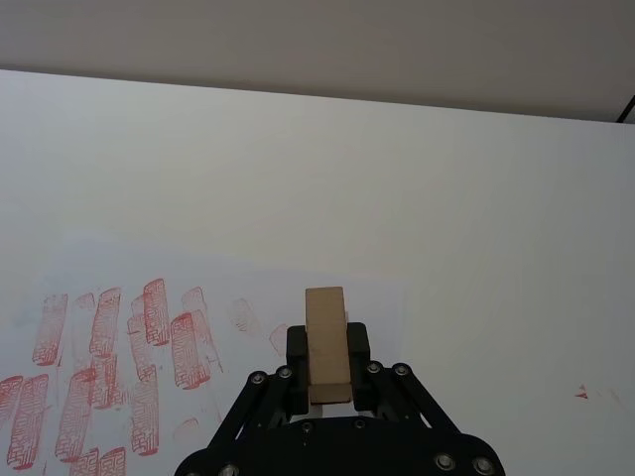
1. If I'm looking through this camera, how far away is the stamp located at (326,342)? (Unit: centimetres) Leave out the unit.
16.7
2. If you stretched a string from the stamp located at (326,342) straight to point (351,348), how long would it be? (Unit: centimetres) Leave out the unit.
1.1
3. closer to camera: point (53,149) or point (330,403)?
point (330,403)
4. Point (351,348) is how far from the camera? (Unit: centimetres) Leave out the unit.
16.2
5. Verify: point (37,376) has smaller depth from the camera than point (139,132). Write 1 for yes and 0 for no.
1
6. Estimate depth: point (246,42). (Unit: centimetres) Leave out the unit.
32.6
